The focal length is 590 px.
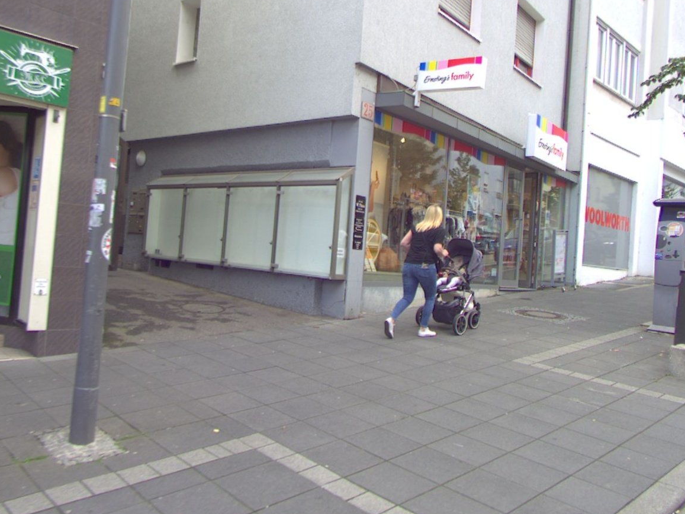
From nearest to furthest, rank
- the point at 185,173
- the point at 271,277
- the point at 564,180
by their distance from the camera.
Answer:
the point at 271,277 → the point at 185,173 → the point at 564,180

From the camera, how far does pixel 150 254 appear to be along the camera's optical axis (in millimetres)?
10720

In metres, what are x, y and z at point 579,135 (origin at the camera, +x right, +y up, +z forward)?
(5.68, 2.86, 14.89)

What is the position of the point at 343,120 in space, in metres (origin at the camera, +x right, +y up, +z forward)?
(0.01, 1.90, 8.49)

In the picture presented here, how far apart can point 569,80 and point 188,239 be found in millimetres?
10098

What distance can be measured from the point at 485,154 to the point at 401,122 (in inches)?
112

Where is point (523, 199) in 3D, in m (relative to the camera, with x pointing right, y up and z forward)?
(4.40, 1.39, 15.10)

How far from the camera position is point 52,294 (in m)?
5.37

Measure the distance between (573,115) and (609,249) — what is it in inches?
145

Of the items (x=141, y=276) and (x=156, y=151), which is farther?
(x=156, y=151)

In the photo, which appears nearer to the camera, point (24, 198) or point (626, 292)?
point (24, 198)

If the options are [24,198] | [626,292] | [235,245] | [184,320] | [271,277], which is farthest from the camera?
[626,292]

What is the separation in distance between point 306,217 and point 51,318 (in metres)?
4.25

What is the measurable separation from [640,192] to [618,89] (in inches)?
121

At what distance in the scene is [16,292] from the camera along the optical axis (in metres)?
5.60

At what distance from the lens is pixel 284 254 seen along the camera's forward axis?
29.8 ft

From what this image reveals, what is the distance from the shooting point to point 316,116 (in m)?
8.58

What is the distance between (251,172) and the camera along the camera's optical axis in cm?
951

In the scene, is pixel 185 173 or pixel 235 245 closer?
pixel 235 245

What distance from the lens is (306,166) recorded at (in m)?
8.94

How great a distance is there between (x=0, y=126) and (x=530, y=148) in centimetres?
956

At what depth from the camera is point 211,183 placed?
9.74 metres

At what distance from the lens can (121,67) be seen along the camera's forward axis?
3.60 meters
